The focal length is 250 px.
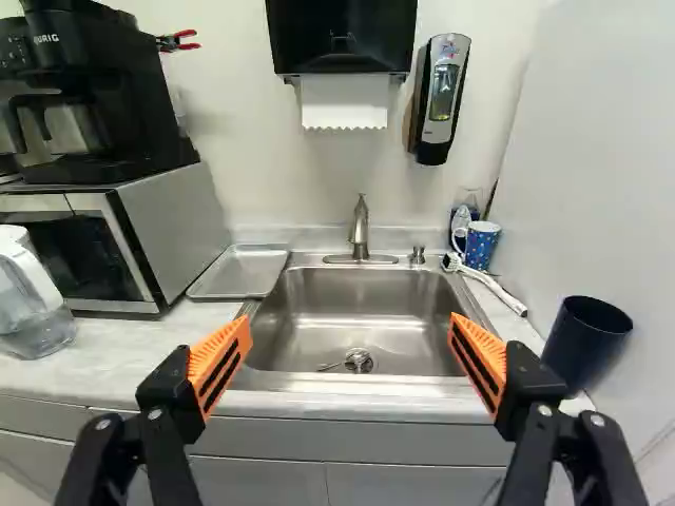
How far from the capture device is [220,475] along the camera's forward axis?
0.592 m

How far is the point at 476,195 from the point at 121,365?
1.022 meters

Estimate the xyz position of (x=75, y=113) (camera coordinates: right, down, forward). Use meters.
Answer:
(-0.606, -0.333, 0.539)

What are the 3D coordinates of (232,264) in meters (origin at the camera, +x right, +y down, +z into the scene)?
(-0.385, 0.005, 0.845)

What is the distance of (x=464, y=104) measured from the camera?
0.720 metres

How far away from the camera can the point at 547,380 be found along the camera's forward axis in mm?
109

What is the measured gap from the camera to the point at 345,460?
1.730ft

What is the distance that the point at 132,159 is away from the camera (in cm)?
54.8

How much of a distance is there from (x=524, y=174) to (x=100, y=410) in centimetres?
107.4

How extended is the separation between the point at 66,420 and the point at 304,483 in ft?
1.748

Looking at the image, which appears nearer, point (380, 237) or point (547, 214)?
point (547, 214)

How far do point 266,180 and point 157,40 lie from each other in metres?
0.412

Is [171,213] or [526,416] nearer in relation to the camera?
[526,416]

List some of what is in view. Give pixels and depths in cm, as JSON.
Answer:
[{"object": "sink", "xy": [360, 316], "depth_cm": 89.2}]

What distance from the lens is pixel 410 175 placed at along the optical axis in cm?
83.2

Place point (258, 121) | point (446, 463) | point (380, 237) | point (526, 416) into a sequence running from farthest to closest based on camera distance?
point (380, 237) → point (258, 121) → point (446, 463) → point (526, 416)

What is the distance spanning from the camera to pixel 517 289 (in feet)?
2.156

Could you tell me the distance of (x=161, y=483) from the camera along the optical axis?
0.080 metres
